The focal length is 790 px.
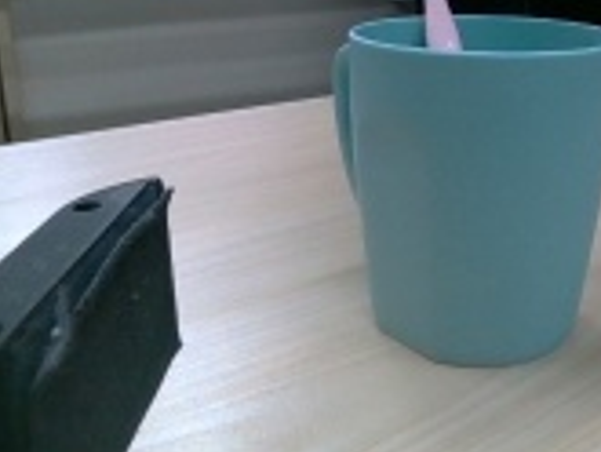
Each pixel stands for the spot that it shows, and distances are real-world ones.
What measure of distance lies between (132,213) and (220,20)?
1.534 m

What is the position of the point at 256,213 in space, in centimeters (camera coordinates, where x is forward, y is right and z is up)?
(38.3, -2.0, 0.7)

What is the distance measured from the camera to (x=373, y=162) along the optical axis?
24.0cm

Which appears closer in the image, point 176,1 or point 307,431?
point 307,431

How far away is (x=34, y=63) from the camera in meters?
1.414

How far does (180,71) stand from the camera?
155.7 cm

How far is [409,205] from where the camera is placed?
0.234 meters

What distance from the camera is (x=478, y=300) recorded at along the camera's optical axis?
0.238 meters

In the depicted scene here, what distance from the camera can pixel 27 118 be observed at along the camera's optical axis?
1.442 metres

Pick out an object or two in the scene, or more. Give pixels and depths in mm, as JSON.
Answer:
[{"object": "cup", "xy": [478, 184], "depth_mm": 221}]

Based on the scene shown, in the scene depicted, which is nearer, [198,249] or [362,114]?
[362,114]

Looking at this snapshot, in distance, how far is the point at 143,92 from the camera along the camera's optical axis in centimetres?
153.5

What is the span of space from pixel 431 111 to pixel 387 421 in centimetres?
8.8

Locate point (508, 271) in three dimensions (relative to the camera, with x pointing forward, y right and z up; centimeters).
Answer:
(23.2, 6.2, -1.4)

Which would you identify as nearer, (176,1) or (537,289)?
(537,289)

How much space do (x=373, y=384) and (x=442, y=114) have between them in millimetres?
85

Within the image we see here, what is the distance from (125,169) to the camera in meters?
0.457

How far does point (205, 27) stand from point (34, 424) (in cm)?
154.6
